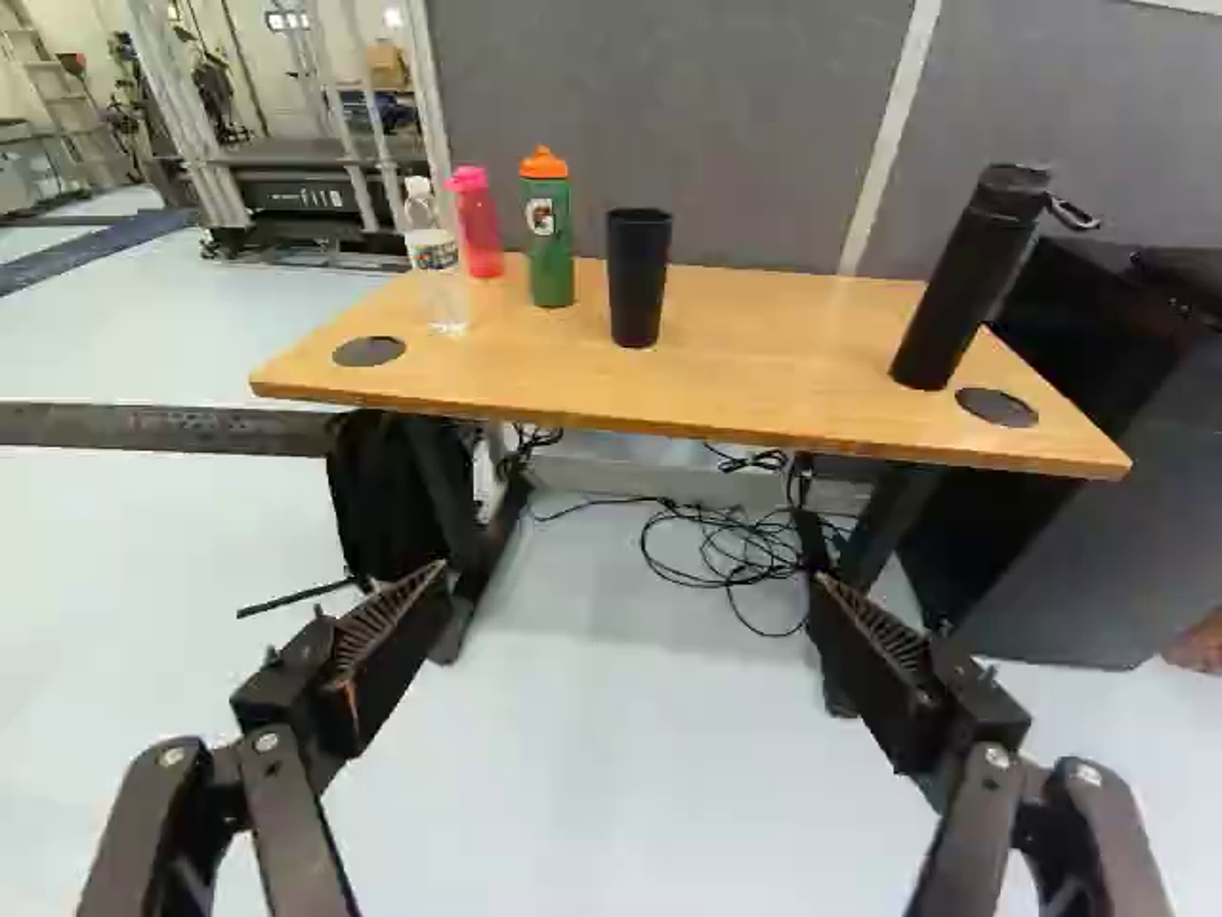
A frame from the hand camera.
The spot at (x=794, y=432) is 0.0 cm above the table.
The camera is 30.4 cm above the table.
